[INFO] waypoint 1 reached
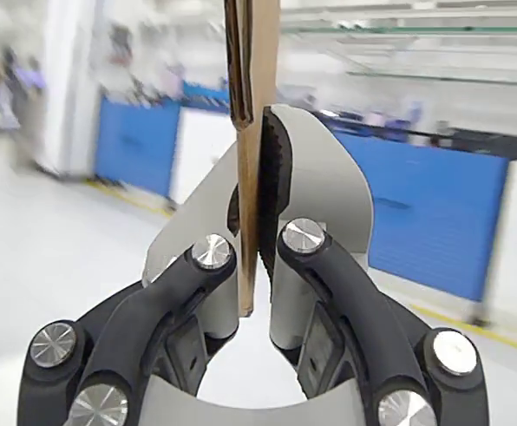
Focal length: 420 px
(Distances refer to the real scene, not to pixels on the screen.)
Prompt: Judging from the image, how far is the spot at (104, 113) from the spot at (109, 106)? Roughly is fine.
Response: 0.1 meters

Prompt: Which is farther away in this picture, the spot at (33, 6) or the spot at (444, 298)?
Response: the spot at (33, 6)

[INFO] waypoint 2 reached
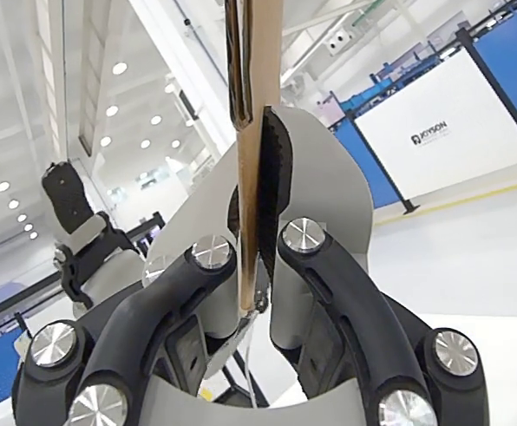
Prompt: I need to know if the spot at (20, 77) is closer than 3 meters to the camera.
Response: no

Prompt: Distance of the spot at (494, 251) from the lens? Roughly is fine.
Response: 2.3 meters

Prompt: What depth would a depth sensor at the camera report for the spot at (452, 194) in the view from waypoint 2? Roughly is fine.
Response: 3.7 meters

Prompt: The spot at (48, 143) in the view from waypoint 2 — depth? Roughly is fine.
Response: 5.8 meters

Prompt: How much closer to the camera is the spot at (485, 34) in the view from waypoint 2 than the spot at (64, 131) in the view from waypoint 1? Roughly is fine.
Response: 1.5 meters

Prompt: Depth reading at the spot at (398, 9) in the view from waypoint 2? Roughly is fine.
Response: 4.7 meters

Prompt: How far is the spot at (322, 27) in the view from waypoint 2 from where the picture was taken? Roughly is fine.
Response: 5.4 meters

